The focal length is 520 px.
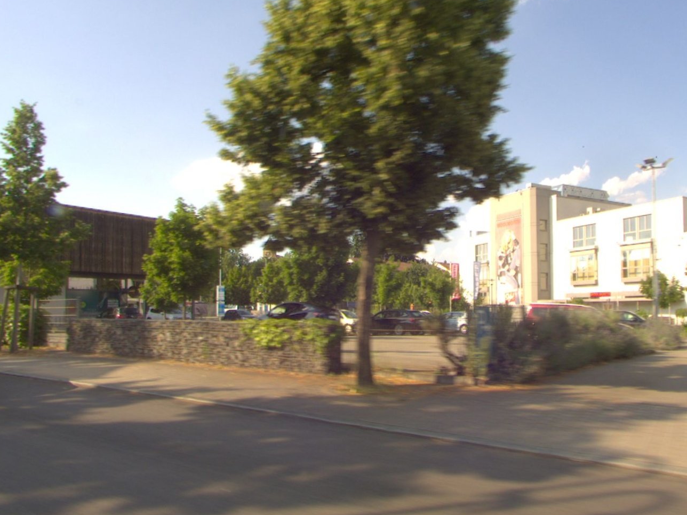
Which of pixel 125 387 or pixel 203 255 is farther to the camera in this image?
pixel 203 255

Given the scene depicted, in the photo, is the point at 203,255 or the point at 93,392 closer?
the point at 93,392

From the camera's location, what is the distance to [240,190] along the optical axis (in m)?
9.64

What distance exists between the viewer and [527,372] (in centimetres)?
842

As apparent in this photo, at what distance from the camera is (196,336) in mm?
11164

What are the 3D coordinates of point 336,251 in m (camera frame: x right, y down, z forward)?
(-0.11, -0.09, 9.32)

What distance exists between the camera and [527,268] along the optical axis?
62569 millimetres

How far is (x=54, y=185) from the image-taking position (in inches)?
530

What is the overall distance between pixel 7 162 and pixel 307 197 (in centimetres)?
871

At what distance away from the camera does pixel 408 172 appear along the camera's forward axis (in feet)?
25.4

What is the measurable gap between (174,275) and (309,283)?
7585 millimetres

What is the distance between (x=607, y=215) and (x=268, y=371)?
182ft

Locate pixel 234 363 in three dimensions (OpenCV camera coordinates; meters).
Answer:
(-2.14, 2.03, 10.43)

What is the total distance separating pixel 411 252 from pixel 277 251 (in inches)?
101

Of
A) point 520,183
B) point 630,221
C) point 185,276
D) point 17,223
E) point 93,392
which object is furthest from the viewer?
point 630,221

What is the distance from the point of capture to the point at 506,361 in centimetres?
877

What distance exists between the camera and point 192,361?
11.0 m

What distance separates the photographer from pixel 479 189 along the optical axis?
919 centimetres

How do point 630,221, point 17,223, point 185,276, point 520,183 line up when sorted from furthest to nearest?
point 630,221 > point 185,276 > point 17,223 > point 520,183

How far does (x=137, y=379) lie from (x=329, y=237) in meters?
3.97

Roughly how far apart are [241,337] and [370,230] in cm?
397

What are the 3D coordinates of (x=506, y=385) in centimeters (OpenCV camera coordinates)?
(267, 200, 829)
